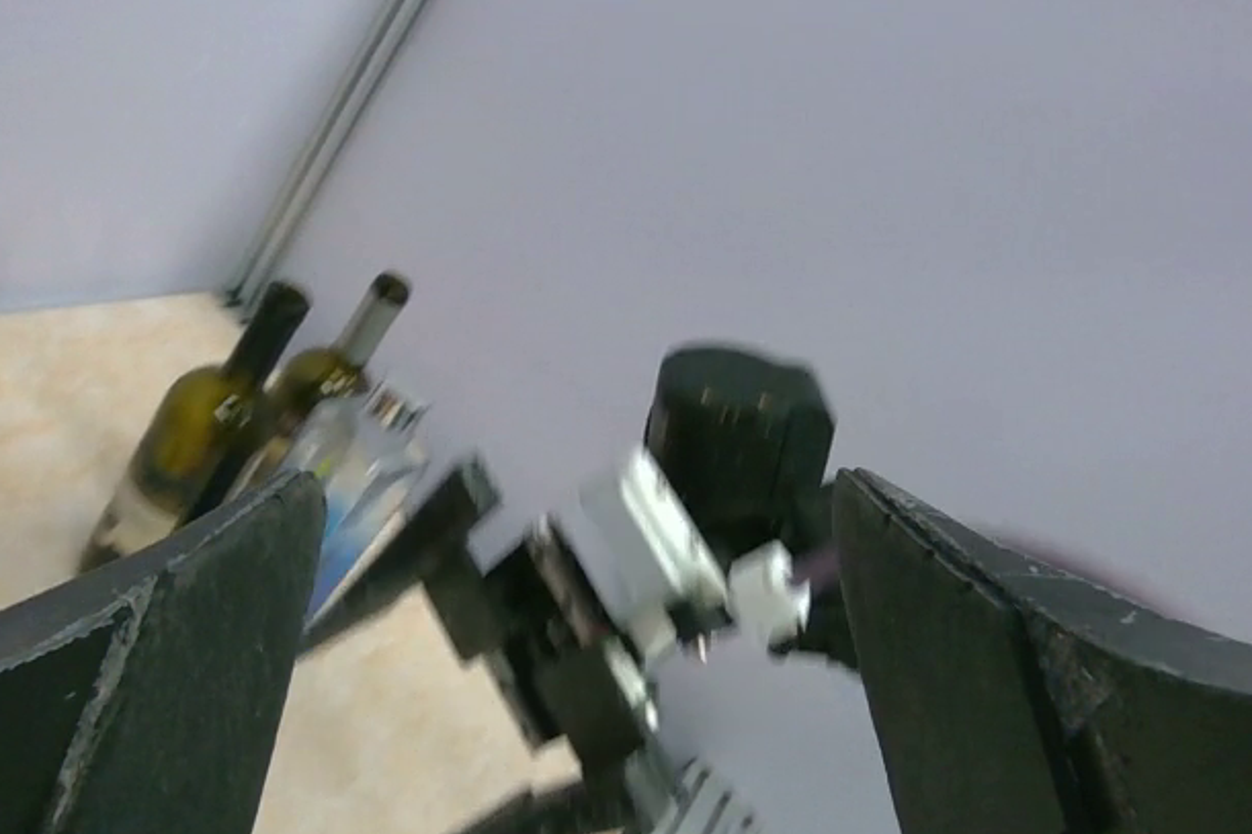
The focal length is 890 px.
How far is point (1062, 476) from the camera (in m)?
0.710
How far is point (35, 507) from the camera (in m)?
0.671
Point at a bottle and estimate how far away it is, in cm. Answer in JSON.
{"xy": [212, 414], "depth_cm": 56.8}
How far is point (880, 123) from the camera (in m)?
0.729
